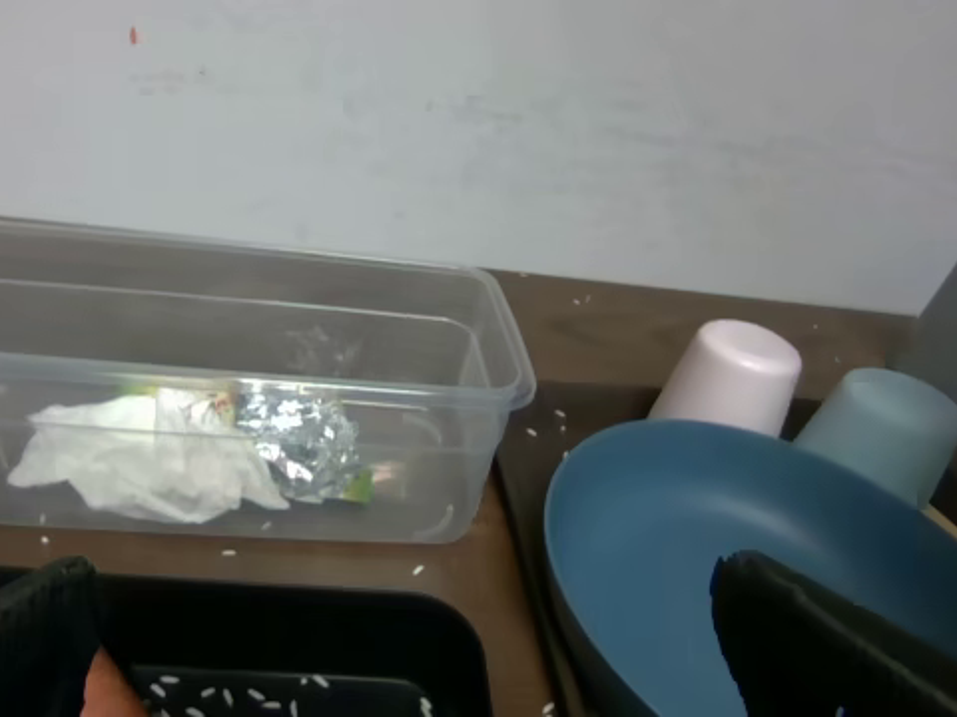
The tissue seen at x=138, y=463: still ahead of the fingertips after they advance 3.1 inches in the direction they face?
yes
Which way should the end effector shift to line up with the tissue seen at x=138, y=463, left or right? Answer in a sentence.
For alignment with the tissue seen at x=138, y=463, the direction of travel is left.
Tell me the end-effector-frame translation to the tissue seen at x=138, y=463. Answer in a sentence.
In the end effector's own frame, reaching the tissue seen at x=138, y=463 takes a move of 4.5 inches left, 3.4 inches down and 6.1 inches forward.
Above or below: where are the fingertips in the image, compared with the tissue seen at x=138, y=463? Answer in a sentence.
In the image, the fingertips are below the tissue seen at x=138, y=463.
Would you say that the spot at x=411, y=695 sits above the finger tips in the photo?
No.
